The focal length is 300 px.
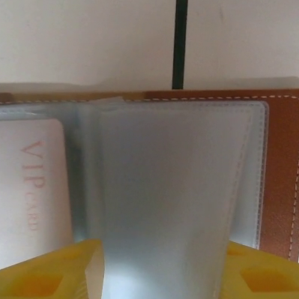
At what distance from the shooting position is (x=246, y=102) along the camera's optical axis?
3.86 inches

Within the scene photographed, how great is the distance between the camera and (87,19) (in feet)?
0.307

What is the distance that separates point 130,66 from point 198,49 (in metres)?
0.024

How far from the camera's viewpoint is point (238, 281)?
6.4 centimetres

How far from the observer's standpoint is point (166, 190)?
89 millimetres

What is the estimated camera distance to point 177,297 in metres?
0.093

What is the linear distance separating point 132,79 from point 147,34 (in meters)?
0.015

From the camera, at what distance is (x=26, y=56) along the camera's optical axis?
0.311ft

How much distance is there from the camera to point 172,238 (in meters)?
0.091

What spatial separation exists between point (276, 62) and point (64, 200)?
86mm

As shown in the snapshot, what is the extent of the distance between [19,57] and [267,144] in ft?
0.287

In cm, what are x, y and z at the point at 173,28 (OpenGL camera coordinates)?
(0.8, 4.0, -9.7)

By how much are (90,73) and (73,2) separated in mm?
22

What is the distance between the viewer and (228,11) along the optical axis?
9.7 cm

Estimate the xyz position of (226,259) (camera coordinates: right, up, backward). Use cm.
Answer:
(1.9, -2.7, -7.4)

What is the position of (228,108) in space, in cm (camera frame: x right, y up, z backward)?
(2.5, 1.3, -9.2)

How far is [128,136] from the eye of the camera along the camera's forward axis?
8.7 centimetres
